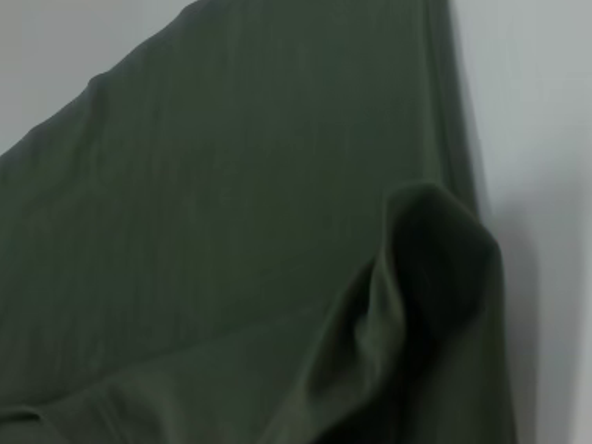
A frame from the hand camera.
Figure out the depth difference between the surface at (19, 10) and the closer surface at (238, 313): ~367 millimetres
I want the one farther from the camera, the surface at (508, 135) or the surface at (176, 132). the surface at (176, 132)
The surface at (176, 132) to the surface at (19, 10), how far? ~333 millimetres
